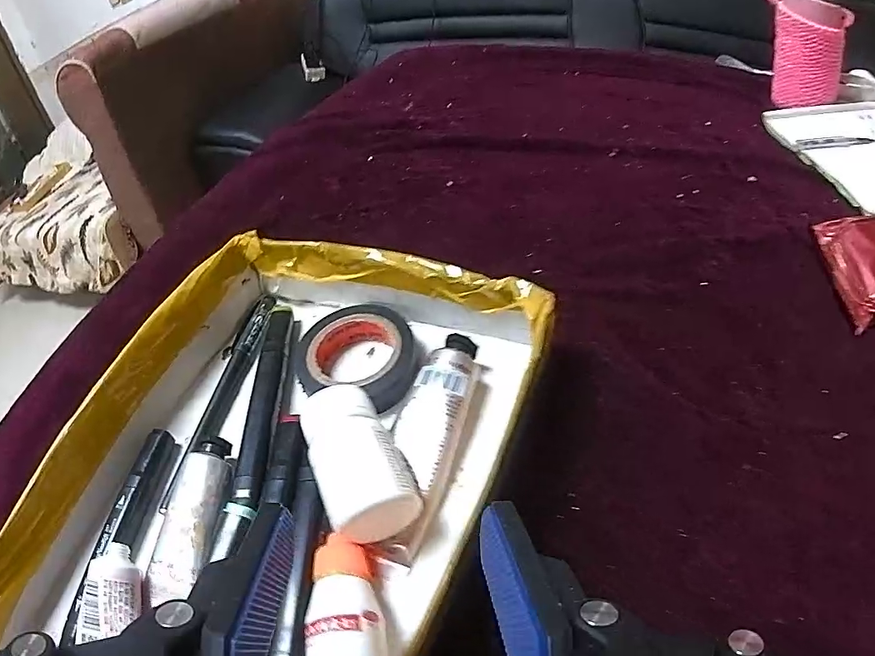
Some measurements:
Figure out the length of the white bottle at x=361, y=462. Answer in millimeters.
64 millimeters.

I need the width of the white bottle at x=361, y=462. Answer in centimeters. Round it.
3 centimeters.

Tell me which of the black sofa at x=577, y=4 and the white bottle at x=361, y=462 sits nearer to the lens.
The white bottle.

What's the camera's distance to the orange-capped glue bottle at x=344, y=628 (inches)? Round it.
6 inches.

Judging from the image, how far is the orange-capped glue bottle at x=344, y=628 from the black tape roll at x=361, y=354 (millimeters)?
141 millimeters.

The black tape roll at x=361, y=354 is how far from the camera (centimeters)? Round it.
26 centimeters.

